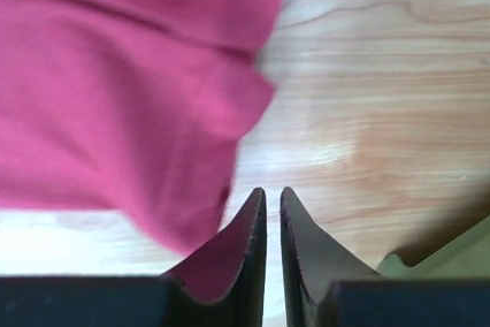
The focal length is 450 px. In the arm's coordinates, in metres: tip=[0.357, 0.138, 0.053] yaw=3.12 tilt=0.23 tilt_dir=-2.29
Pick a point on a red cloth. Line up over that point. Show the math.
Red cloth: pixel (96, 1)
Going straight down, the gripper lands at: (260, 135)
Error right in the image ≈ -0.047 m
Error up in the image ≈ 0.059 m
Image right, in the arm's axes = (cos(yaw), sin(yaw)) = (cos(3.12), sin(3.12)) = (-1.000, 0.022)
Image up, in the arm's axes = (-sin(yaw), cos(yaw)) = (-0.022, -1.000)
Move = error right · image right + error up · image up = -0.047 · (-1.000, 0.022) + 0.059 · (-0.022, -1.000) = (0.046, -0.060) m
New position = tip + move = (0.357, 0.138) + (0.046, -0.060) = (0.403, 0.078) m
Length of the move = √(0.046² + (-0.060)²) = 0.076 m
Lined up already (within 0.02 m)? 0.076 ≥ 0.02, so no
